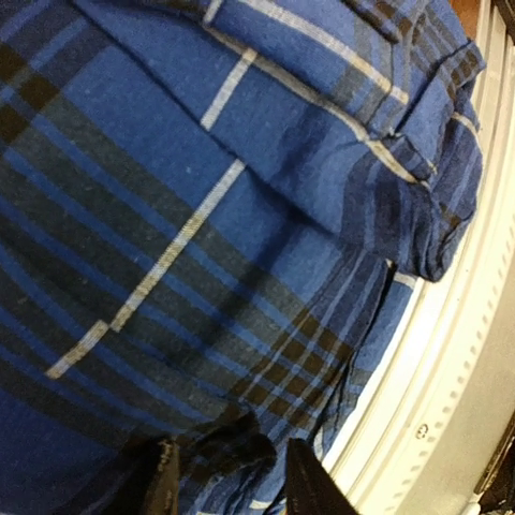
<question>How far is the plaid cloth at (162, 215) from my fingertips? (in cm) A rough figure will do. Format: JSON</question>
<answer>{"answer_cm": 7}</answer>
